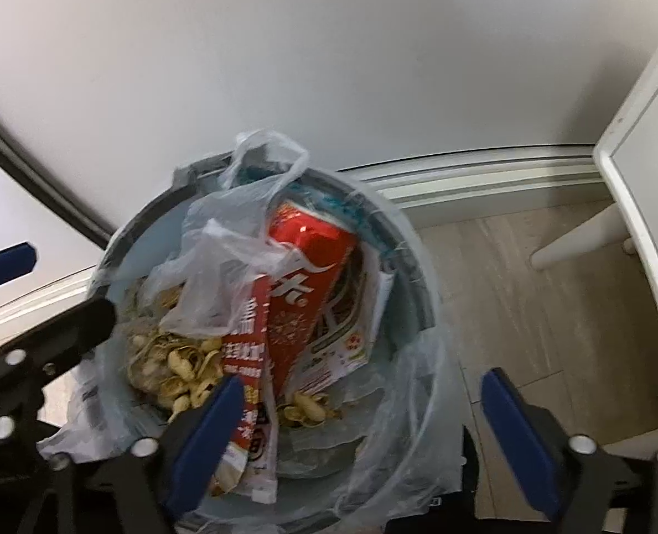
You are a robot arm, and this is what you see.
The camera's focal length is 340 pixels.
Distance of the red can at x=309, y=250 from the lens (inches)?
The depth is 7.8 inches.

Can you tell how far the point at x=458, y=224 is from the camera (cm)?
Approximately 54.0 centimetres.

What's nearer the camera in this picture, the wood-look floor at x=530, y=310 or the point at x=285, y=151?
Should be the point at x=285, y=151.

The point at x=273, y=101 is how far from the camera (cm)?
It's about 33.5 centimetres away.

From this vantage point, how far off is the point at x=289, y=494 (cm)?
That's 16.7 centimetres.

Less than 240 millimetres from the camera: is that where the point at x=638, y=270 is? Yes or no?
No

